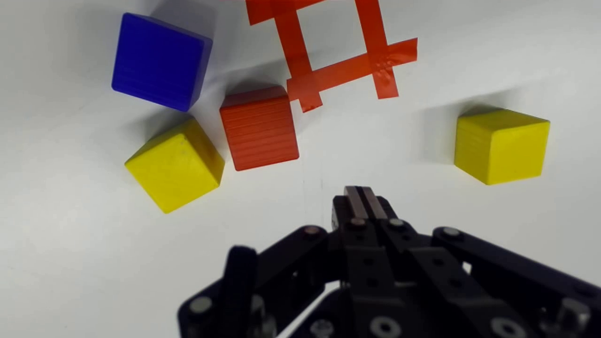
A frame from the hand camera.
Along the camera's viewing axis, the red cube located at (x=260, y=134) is 23.3 centimeters out.
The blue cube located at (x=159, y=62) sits 20.7 centimeters from the camera.
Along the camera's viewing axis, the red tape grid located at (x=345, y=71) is 27.2 centimeters out.
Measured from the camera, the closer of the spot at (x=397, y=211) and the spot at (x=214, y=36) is the spot at (x=214, y=36).
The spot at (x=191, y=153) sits 23.1 centimeters from the camera.
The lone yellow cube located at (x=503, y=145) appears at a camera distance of 25.9 centimeters.
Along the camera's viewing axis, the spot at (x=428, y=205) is 33.0 centimeters out.
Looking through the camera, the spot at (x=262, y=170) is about 29.6 centimeters away.
